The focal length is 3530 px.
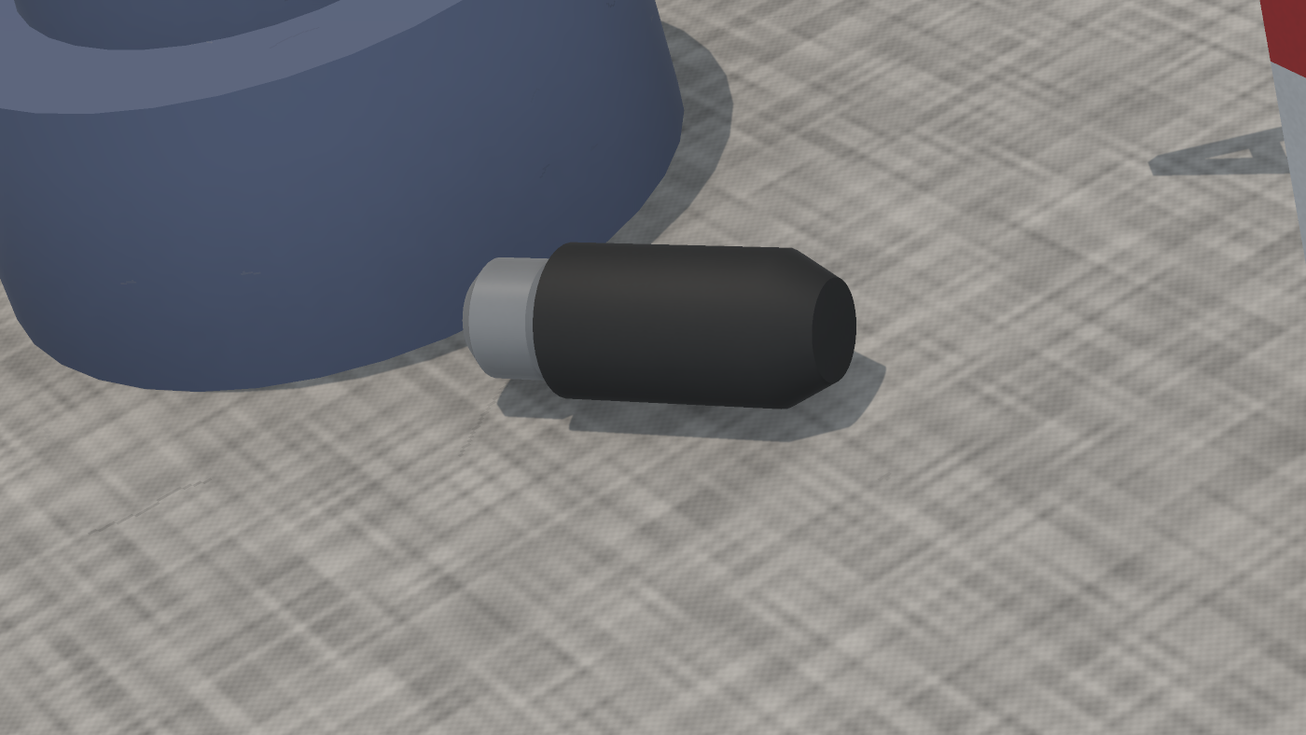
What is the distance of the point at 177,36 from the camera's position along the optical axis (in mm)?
577

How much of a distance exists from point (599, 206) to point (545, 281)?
0.149 feet

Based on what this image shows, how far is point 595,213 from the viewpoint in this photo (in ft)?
1.711

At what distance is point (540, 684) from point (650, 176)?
0.117m

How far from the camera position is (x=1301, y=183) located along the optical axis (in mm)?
402

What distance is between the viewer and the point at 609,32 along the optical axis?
1.705 ft

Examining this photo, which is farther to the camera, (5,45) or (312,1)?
(312,1)

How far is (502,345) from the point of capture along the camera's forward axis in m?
0.484

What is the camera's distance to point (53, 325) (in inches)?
20.82

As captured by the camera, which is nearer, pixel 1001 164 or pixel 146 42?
pixel 1001 164

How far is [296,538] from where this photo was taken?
480 mm

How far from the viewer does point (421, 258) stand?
0.506 meters

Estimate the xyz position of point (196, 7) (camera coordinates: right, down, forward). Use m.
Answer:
(-0.075, -0.059, 0.577)

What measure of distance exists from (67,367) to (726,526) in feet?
0.413

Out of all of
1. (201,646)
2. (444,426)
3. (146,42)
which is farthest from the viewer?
(146,42)

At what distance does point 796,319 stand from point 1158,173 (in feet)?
0.229

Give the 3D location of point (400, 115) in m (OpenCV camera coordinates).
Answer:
(-0.035, -0.035, 0.495)

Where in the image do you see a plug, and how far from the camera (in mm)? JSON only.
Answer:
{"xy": [664, 324], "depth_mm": 469}
